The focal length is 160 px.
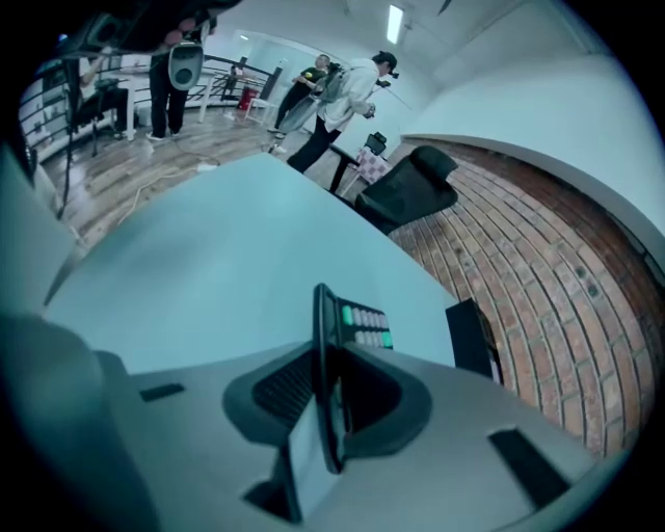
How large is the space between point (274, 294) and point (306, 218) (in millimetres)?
136

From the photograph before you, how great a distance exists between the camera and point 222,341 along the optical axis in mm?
100

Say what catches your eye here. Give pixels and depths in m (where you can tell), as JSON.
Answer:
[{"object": "calculator", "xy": [357, 322]}, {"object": "black box", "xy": [469, 339], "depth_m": 0.271}]

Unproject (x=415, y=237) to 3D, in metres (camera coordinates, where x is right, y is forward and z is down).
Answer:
(0.563, 0.990, -0.190)

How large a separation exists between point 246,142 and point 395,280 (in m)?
2.535

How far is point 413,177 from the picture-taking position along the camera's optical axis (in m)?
0.818

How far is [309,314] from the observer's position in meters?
0.157

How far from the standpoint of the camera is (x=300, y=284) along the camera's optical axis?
0.558 feet

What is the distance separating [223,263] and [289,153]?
2729 millimetres

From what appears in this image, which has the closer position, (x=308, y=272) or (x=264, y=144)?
(x=308, y=272)

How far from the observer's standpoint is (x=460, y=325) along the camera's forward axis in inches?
12.07

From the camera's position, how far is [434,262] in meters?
0.736

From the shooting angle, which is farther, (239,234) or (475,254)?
(475,254)

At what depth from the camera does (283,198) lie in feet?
0.757

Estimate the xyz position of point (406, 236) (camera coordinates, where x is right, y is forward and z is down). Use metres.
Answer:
(0.546, 1.082, -0.213)

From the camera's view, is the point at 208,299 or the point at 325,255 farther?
the point at 325,255

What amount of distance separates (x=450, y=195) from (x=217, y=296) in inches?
37.23

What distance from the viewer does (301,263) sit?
0.611 feet
